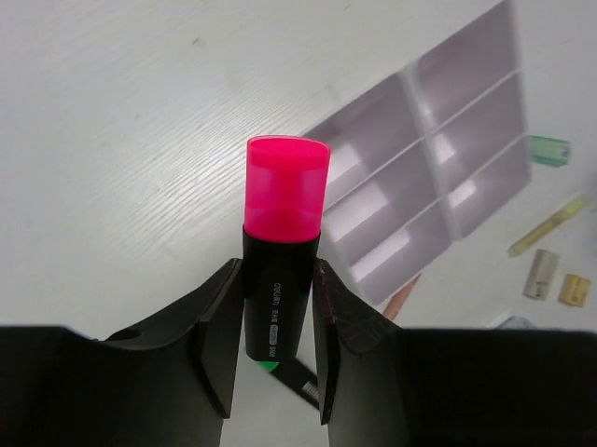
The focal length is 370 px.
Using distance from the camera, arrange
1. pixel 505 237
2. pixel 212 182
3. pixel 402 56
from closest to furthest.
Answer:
1. pixel 212 182
2. pixel 402 56
3. pixel 505 237

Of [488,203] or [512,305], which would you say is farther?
[512,305]

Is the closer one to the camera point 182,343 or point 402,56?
point 182,343

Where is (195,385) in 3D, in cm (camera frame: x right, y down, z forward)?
(-1.7, 2.9, 6.6)

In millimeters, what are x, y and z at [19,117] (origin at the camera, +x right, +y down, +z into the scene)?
(-232, -93, 309)

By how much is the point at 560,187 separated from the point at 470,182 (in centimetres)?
11.8

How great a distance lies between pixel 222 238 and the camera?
0.343 meters

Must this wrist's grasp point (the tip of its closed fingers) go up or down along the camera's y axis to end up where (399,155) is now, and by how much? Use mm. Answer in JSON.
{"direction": "up", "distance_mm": 73}

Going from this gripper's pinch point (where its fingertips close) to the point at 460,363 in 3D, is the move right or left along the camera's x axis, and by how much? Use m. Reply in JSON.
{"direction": "right", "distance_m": 0.020}

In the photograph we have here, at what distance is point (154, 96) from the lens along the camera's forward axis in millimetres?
329

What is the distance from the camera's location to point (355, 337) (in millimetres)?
73

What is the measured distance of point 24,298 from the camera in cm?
31.2

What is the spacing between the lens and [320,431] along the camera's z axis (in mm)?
78

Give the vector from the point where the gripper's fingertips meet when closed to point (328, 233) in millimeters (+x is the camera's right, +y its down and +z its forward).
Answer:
(42, -11, 209)

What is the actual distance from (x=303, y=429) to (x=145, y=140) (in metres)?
0.316

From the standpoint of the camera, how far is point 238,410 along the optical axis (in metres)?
0.349

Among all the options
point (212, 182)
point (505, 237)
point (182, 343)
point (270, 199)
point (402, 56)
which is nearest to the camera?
point (182, 343)

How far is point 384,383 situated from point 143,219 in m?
0.326

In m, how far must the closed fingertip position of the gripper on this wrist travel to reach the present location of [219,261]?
0.204

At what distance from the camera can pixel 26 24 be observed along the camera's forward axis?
308mm

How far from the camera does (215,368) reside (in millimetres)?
81

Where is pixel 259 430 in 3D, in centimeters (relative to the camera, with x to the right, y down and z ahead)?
(-3.1, 19.8, 35.3)

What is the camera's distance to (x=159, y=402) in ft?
0.186

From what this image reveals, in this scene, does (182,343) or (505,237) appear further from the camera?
(505,237)

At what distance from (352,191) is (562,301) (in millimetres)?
285

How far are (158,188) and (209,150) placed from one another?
58 millimetres

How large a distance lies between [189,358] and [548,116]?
0.486 m
